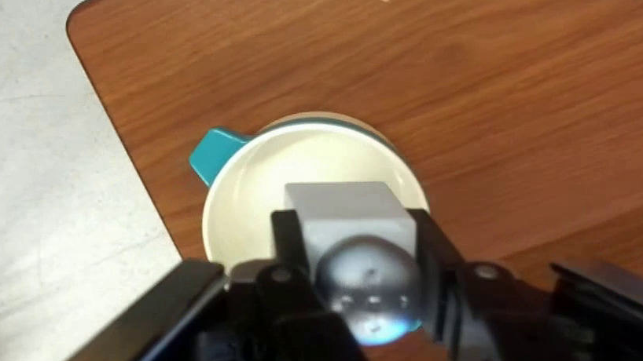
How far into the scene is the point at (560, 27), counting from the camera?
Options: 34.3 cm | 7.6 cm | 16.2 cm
34.3 cm
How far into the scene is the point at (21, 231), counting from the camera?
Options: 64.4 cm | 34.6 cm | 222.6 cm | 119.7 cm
119.7 cm
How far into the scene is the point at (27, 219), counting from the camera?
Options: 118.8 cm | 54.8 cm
118.8 cm
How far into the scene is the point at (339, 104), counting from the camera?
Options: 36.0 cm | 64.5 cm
36.0 cm
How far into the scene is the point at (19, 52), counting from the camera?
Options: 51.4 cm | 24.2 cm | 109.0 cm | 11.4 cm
109.0 cm
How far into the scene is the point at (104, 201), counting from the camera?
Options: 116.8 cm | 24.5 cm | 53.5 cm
116.8 cm
